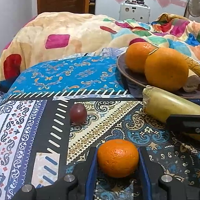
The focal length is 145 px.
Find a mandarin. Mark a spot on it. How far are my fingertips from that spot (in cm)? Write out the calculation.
Where the fingertips would meet: pixel (118, 152), depth ≈ 13.1 cm
Mandarin: pixel (117, 158), depth ≈ 9.9 cm
Forward = object depth - fingertip depth = 9.9 - 13.1 = -3.2 cm
Right of the fingertips ≈ 0.0 cm
Down from the fingertips ≈ -0.4 cm
Straight-line distance = √(forward² + right² + down²) = √((-3.2)² + 0.0² + (-0.4)²) = 3.2 cm
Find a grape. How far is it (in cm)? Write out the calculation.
Pixel: (78, 113)
Edges: (77, 103), (79, 126)
Size in the image = √((79 - 77)² + (126 - 103)²) = 23 px
Actual size ≈ 2.6 cm
Depth = focal length · actual size / size in the image = 145 · 2.6 / 23 = 16.4 cm
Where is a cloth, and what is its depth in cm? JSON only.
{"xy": [29, 132], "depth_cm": 14.2}
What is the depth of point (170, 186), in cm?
6.7
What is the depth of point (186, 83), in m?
0.20
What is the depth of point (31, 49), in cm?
45.6
